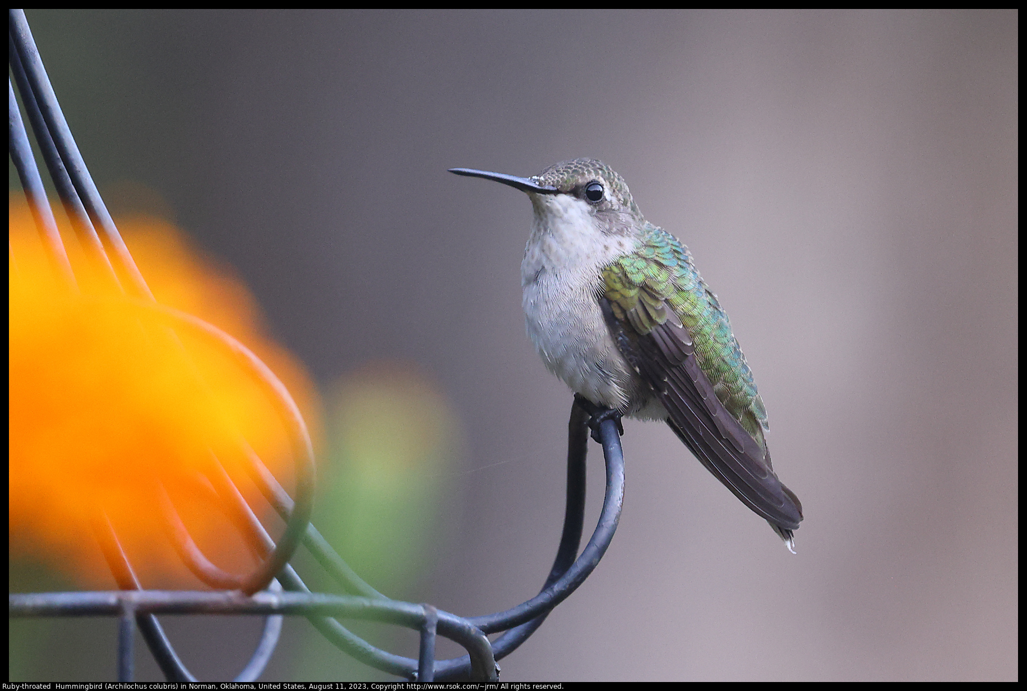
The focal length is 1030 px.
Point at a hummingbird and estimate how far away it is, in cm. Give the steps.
Location: (641, 328)
Endpoints: (465, 167), (792, 550)
Size in pixels = √((792 - 465)² + (550 - 167)²) = 504 px
Real size ≈ 8.3 cm
Distance from the camera = focal length · real size / size in pixels = 1030 · 8.3 / 504 = 17.0 cm
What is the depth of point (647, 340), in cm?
16.9
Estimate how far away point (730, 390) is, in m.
0.183
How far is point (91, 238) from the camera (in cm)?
10.5
